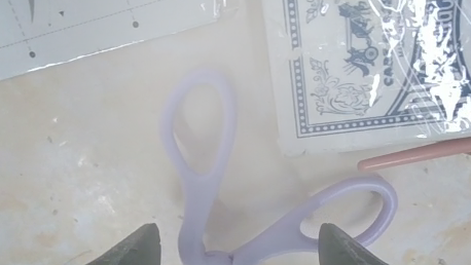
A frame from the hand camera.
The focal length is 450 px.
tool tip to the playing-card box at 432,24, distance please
85 mm

